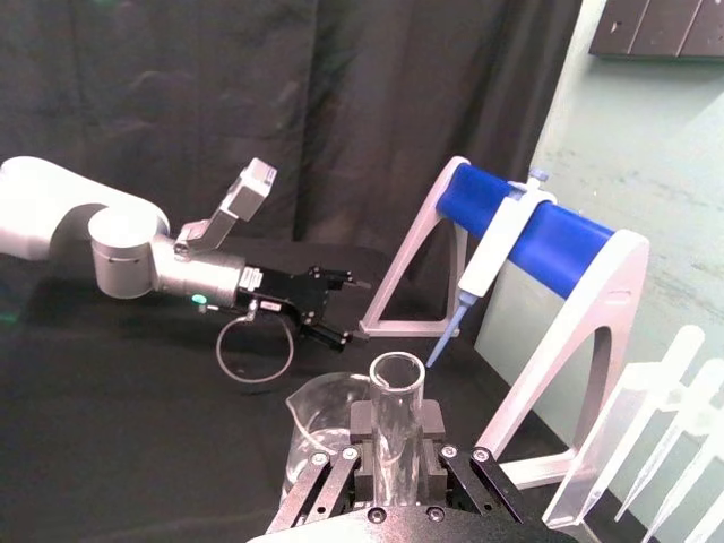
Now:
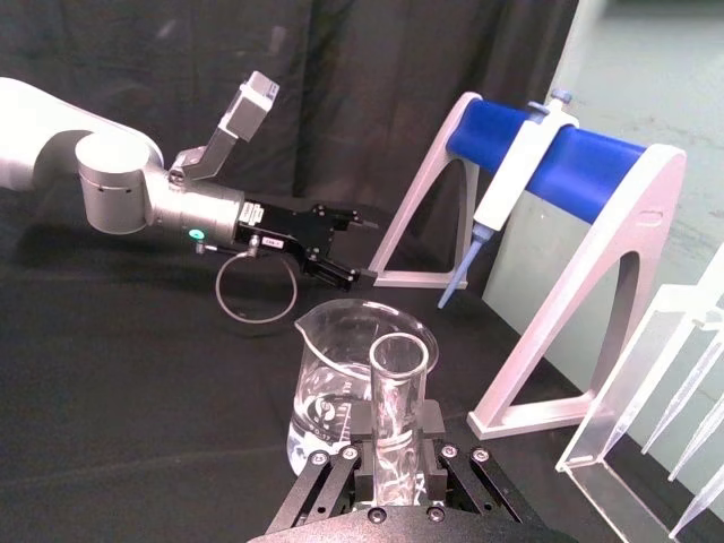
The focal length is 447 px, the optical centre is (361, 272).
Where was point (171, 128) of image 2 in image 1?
[176, 179]
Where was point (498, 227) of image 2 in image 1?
[482, 294]
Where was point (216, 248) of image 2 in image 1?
[218, 308]
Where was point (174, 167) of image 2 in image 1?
[179, 240]
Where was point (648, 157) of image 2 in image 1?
[615, 243]
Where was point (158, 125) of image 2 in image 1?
[165, 175]
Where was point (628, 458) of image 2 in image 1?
[607, 519]
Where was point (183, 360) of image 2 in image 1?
[184, 420]
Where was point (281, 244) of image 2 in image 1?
[278, 308]
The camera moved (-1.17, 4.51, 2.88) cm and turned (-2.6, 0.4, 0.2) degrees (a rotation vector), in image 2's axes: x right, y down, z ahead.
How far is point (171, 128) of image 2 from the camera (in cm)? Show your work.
Match in image 1: (176, 179)
Lens distortion: small
Corrected for the turn = (176, 179) rotated by (2.6, -0.4, -0.2) degrees = (170, 158)
Parallax in y = 158 − 128 = 30 px
Pixels from centre = 158 − 272 = -114 px
Depth = (focal length × move down − pixels from centre × move ahead) ÷ parallax = (447 × 4.51 − (-114) × 2.88) ÷ 30 = (2015.97 − (-328.32)) ÷ 30 = 2344.29 ÷ 30 = 78.1 cm
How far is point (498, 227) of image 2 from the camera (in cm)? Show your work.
Match in image 1: (482, 294)
Lens distortion: small
Corrected for the turn = (482, 294) rotated by (2.6, -0.4, -0.2) degrees = (479, 273)
Parallax in y = 273 − 227 = 46 px
Pixels from centre = 273 − 272 = 1 px
Depth = (focal length × move down − pixels from centre × move ahead) ÷ parallax = (447 × 4.51 − 1 × 2.88) ÷ 46 = (2015.97 − 2.88) ÷ 46 = 2013.09 ÷ 46 = 43.8 cm
